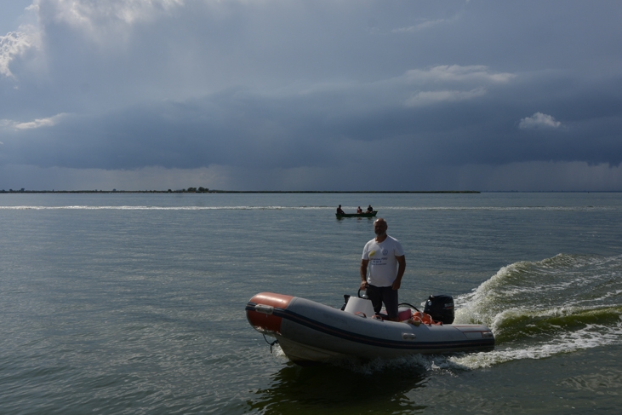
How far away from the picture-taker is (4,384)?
310 inches

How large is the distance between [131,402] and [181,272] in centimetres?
1125

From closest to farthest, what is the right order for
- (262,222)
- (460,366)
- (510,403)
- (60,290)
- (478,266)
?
(510,403) → (460,366) → (60,290) → (478,266) → (262,222)

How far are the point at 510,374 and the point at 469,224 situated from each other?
35.6 meters

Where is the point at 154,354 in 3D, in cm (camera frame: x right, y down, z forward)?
(-288, 271, 914)

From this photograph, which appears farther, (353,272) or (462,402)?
(353,272)

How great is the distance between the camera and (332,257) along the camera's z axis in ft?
70.9

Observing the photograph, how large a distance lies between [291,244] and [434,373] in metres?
19.7

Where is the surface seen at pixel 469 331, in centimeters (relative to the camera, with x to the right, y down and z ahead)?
(295, 232, 905)

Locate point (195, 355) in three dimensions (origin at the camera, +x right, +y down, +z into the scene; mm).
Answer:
(-2107, 2707, 9010)

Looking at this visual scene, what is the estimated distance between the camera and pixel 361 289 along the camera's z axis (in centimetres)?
914

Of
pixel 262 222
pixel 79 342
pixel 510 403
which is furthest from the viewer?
pixel 262 222

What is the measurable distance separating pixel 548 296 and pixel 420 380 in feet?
24.7

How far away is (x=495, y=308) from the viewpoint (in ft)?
40.4

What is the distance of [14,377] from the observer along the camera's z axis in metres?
8.13

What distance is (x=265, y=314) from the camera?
7593 mm

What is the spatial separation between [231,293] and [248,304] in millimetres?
6687

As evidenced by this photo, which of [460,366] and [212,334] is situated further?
[212,334]

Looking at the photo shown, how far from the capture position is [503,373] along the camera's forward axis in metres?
7.87

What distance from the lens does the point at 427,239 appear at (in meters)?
29.5

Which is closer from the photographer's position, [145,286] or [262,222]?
[145,286]

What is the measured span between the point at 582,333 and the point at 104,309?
1106cm

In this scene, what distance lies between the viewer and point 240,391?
738 centimetres
